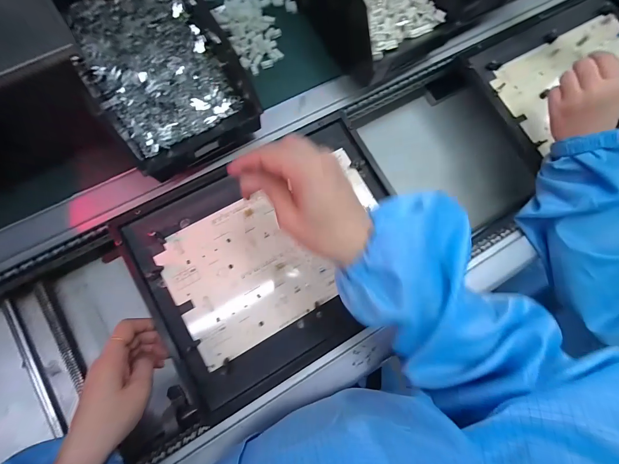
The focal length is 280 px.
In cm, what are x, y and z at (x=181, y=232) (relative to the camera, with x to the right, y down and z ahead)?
(-16.5, 0.1, 35.7)

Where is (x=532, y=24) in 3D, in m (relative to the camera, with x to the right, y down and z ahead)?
(0.355, -0.331, 0.441)

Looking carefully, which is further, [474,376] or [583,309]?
[583,309]

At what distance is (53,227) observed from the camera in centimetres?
36.3

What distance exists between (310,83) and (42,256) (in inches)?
16.10

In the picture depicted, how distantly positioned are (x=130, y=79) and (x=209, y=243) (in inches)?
8.09

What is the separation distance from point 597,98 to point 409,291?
33.9 cm

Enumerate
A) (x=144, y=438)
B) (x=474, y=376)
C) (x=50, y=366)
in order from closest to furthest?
(x=474, y=376), (x=144, y=438), (x=50, y=366)

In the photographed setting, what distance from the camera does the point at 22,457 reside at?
0.848 feet

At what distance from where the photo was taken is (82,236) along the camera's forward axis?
341 mm

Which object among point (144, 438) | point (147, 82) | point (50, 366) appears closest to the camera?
point (147, 82)

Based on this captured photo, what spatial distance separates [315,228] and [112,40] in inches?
12.52

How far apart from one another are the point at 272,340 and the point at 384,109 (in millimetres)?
472

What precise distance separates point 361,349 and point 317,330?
0.06 meters

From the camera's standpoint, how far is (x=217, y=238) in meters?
0.36

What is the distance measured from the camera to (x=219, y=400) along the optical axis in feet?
1.07

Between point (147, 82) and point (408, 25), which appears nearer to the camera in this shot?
point (147, 82)

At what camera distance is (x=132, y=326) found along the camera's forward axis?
30.7 cm

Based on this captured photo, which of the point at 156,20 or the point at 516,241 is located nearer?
the point at 156,20

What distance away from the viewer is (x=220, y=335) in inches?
13.25

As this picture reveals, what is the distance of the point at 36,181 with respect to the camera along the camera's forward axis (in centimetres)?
36.7

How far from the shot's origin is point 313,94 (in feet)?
1.32

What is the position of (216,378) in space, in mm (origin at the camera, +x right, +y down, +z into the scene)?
(-111, 174, 329)
